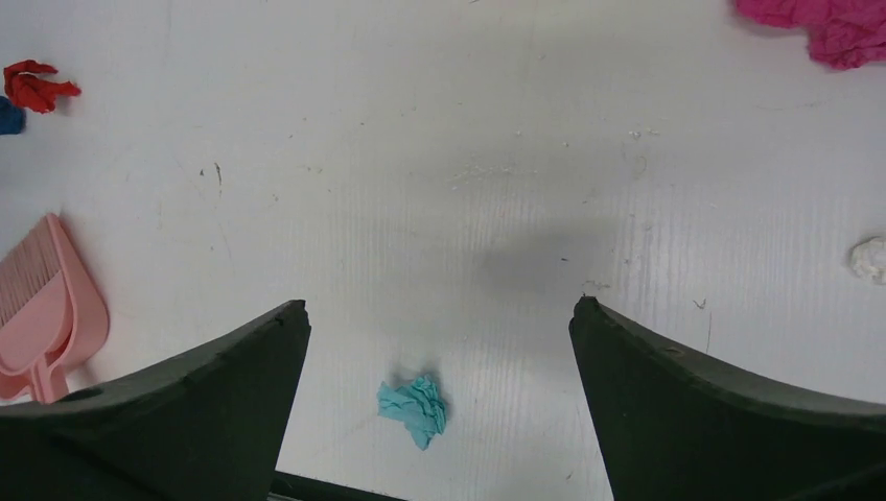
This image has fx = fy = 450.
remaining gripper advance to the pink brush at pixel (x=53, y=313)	12.0 centimetres
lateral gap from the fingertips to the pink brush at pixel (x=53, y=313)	left by 32.6 centimetres
